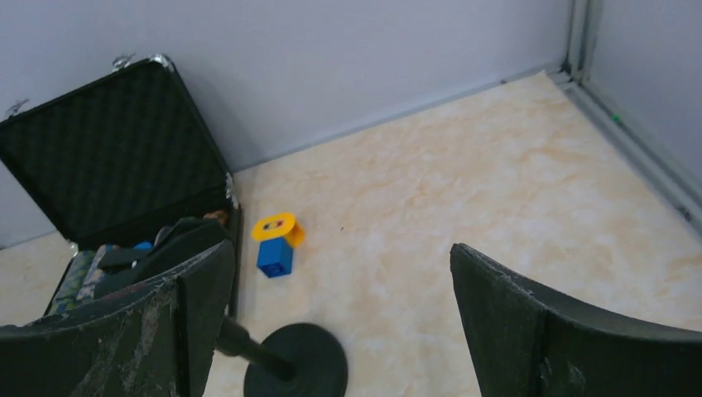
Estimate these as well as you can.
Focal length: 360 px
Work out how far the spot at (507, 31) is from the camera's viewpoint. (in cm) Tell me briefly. 52.3cm, roughly.
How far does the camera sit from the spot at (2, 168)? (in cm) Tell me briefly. It's roughly 62.3cm from the lens.
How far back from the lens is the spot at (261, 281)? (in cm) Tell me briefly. Its depth is about 45.9cm.
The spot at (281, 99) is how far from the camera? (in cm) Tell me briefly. The camera is 57.5cm from the spot at (281, 99).
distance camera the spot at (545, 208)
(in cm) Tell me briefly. Depth: 39.1cm.
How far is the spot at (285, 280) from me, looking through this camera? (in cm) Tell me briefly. It's 44.7cm away.
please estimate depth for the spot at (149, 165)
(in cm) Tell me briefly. It's roughly 53.7cm from the lens.
